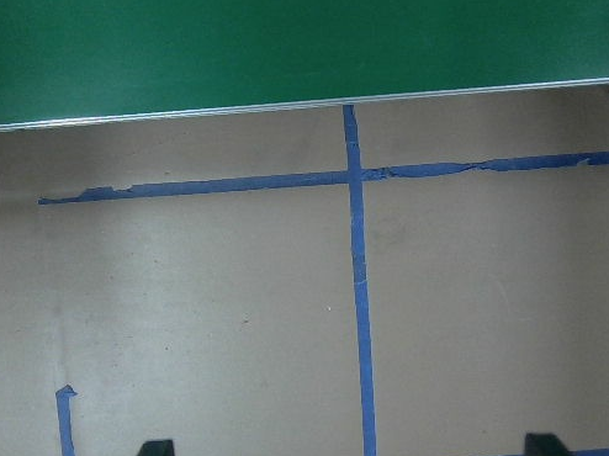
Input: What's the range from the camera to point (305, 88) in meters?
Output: 0.379 metres
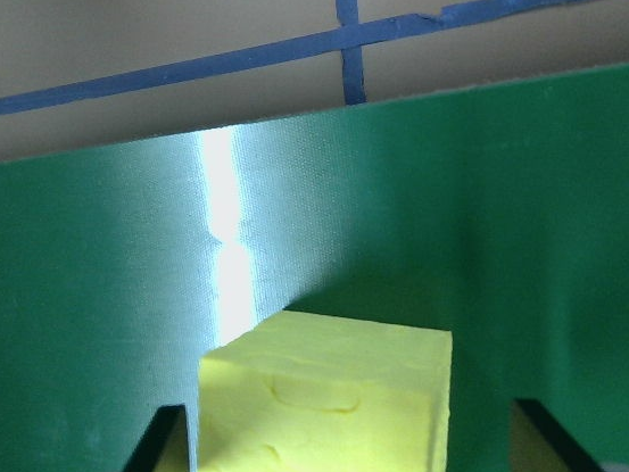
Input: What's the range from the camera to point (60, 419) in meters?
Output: 0.236 metres
